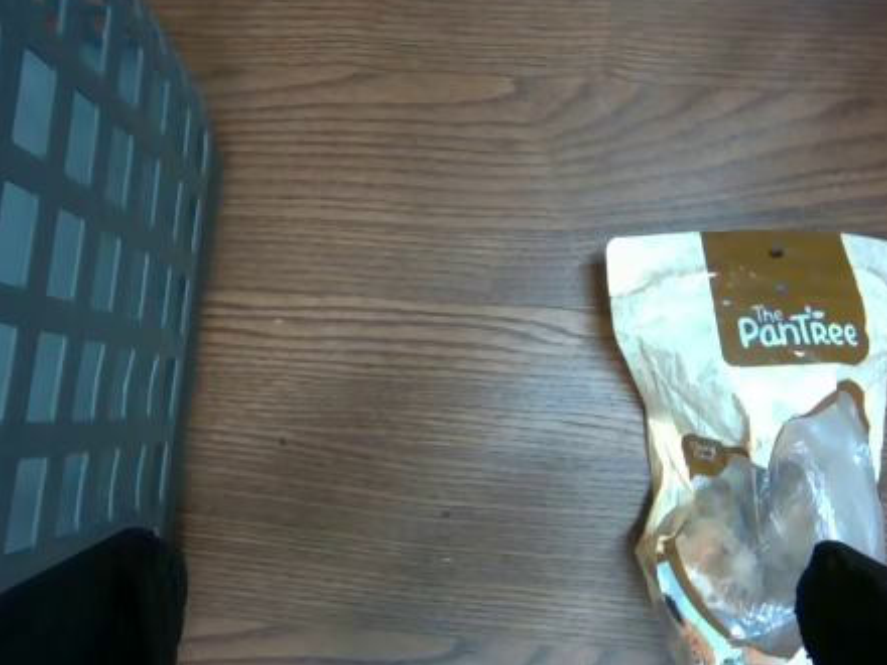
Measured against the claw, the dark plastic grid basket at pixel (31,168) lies left.
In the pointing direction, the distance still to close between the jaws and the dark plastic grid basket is 10.8 centimetres.
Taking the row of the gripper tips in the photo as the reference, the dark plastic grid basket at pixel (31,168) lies above it.
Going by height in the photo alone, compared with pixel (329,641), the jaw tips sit higher.
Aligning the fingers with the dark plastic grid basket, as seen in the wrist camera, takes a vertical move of 3.6 centimetres up.
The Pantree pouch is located 22.6 centimetres from the end effector's fingertips.
